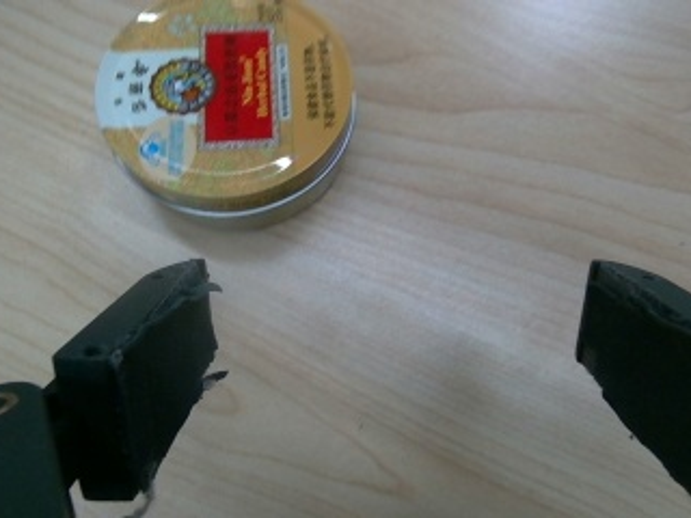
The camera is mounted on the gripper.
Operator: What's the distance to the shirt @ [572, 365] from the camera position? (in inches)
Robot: not found
